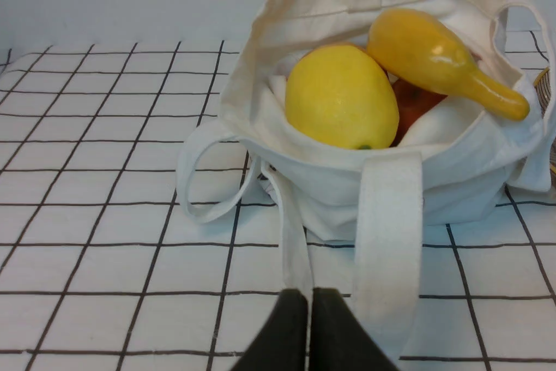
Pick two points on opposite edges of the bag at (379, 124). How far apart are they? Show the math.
Real span ≈ 19.8 cm
Endpoints: (250, 35), (495, 203)
Span in the image = √((495 - 250)² + (203 - 35)²) = 297 px
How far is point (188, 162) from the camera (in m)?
0.294
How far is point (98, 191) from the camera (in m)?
0.364
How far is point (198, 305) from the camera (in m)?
0.287
